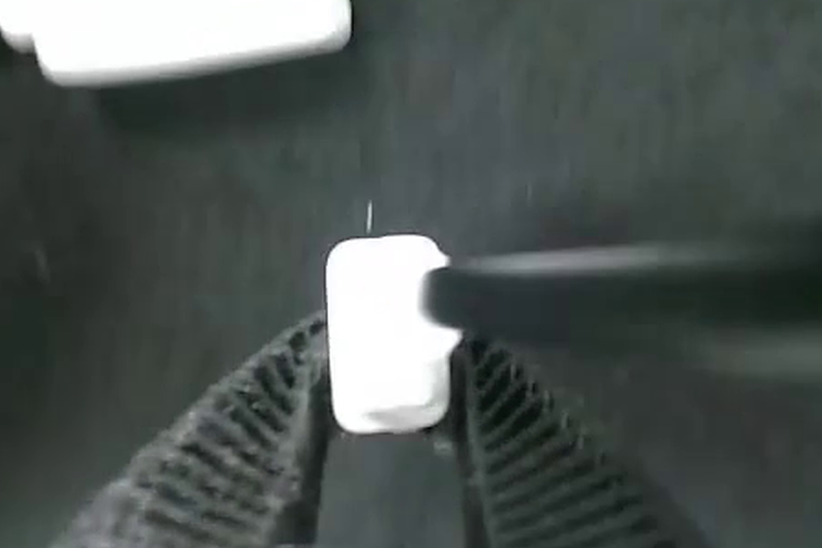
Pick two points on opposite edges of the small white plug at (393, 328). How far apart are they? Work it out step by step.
True size ≈ 2.8 cm
Edges: (390, 237), (398, 433)
Size in the image = √((398 − 390)² + (433 − 237)²) = 196 px
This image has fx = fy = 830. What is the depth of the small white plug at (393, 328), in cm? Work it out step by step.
Distance = focal length × true size ÷ size in the image = 830 × 2.8 ÷ 196 = 11.9 cm
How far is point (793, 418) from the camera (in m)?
0.154
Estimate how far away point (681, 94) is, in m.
0.146
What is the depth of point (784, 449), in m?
0.154
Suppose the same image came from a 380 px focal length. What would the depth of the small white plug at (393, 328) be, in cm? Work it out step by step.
Distance = focal length × true size ÷ size in the image = 380 × 2.8 ÷ 196 = 5.4 cm
